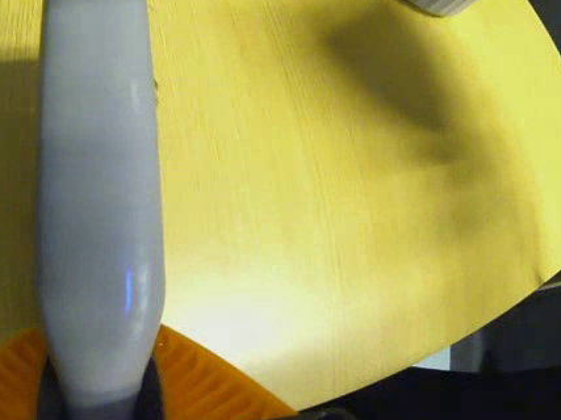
What's the camera depth reading for the point at (124,365) (cm)? Round it. Answer in a sentence.
=> The camera is 9 centimeters from the point at (124,365).
distance from camera to the point at (114,351) (cm)? Round it. Answer in a sentence.
=> The camera is 9 centimeters from the point at (114,351).
Please determine whether the point at (230,348) is closer to the camera than the point at (410,211).
=> Yes.
